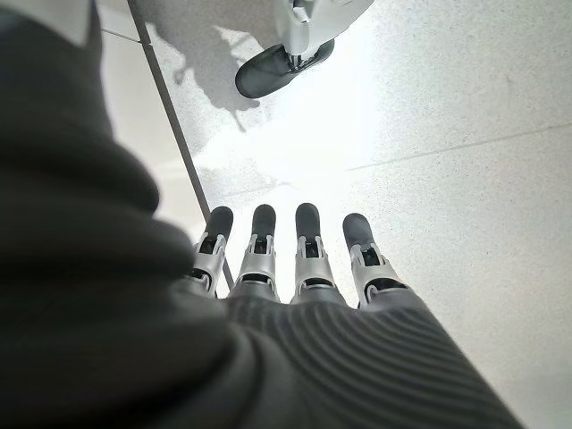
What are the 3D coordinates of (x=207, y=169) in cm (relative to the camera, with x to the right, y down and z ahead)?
(-10.9, -9.3, 51.8)

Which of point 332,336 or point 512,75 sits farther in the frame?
point 512,75

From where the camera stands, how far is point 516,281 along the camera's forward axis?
0.596 metres

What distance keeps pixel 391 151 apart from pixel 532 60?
0.266 metres

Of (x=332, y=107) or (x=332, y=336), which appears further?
(x=332, y=107)

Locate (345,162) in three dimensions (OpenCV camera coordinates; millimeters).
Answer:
(157, -105, 509)

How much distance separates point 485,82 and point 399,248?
0.333 m

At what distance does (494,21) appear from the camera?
0.417m

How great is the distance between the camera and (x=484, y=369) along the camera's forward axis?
0.692m

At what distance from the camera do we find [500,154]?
49.5 cm

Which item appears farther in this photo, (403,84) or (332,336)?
(403,84)

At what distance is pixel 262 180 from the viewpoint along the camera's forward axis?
0.524 m

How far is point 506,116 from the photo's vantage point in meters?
0.471

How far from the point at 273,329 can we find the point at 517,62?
63.6 cm

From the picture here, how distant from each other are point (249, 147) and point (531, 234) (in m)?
0.619

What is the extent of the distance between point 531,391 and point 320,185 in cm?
88.7

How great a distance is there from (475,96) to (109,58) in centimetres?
56.7

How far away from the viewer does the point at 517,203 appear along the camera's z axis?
0.530m

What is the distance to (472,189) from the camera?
1.710ft

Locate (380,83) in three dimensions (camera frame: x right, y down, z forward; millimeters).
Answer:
(200, -229, 457)

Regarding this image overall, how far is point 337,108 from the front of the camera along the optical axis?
0.475 m
